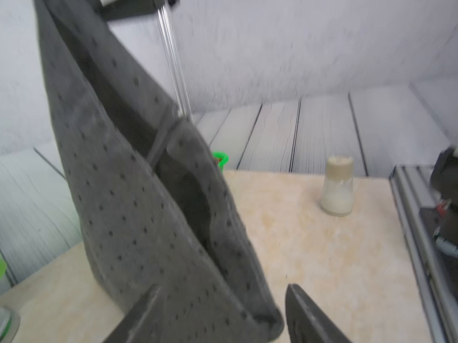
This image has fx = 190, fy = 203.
[request] Is the small white bottle currently to the right of your hand?
[reply] yes
[request] Tell me if the beige cap at (339, 165) is on the left or right side of the fingertips as seen in the image.
[reply] right
